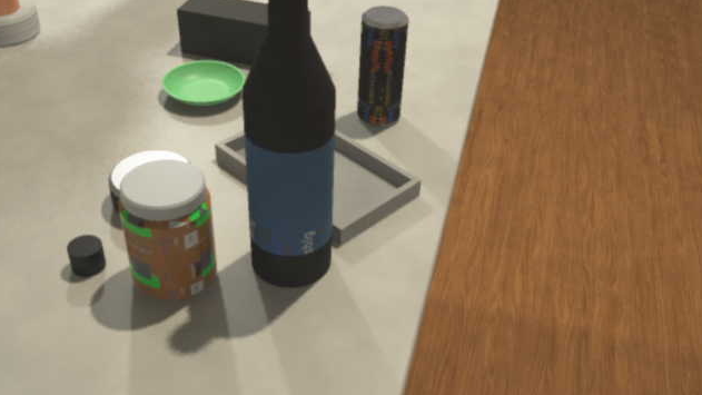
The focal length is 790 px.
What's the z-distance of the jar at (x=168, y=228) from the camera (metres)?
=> roughly 0.648 meters
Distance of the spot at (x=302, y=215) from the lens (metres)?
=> roughly 0.672 meters
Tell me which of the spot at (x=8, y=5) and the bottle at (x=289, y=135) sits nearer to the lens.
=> the bottle at (x=289, y=135)
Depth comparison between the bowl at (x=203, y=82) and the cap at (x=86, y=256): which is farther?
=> the bowl
